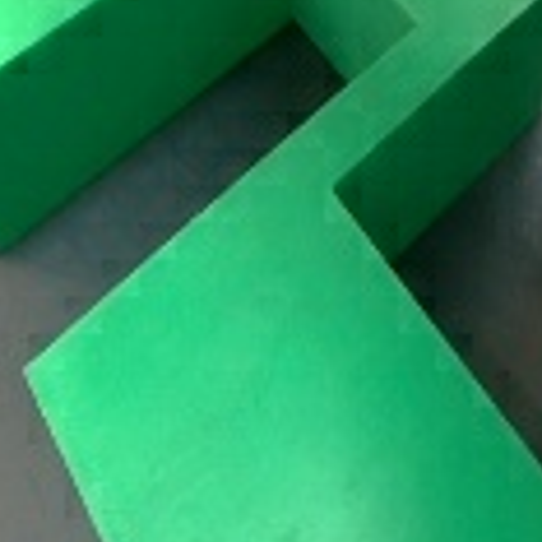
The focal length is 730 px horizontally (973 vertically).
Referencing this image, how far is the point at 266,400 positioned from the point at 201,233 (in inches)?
0.89

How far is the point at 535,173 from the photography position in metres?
0.14

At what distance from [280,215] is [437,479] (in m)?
0.04

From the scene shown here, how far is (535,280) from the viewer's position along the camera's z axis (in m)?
0.13

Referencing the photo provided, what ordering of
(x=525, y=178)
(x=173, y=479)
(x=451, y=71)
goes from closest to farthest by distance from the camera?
(x=173, y=479) → (x=451, y=71) → (x=525, y=178)

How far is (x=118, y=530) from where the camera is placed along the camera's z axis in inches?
3.68

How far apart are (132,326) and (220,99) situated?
63mm

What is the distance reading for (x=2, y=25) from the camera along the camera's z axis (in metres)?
0.13

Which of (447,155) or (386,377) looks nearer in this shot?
(386,377)

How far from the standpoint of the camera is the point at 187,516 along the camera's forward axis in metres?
0.09

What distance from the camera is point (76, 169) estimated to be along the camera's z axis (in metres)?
0.15

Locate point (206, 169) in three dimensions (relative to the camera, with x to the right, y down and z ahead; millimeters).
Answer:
(-13, -16, 151)

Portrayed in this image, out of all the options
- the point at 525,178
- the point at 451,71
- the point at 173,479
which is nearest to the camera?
the point at 173,479

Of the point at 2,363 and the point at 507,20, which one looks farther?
the point at 2,363

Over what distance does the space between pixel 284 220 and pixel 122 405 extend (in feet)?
0.10

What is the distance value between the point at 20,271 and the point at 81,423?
55mm

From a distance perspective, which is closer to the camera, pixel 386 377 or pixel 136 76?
pixel 386 377

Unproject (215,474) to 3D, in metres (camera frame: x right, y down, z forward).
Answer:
(-0.007, 0.019, 0.095)

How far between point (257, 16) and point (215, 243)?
6.2cm

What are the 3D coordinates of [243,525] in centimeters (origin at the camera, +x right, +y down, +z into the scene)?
(-0.3, 2.3, 9.2)

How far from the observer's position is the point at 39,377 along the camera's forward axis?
104 mm

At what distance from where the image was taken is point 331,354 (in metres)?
0.10

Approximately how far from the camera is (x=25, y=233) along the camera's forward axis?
0.494 feet
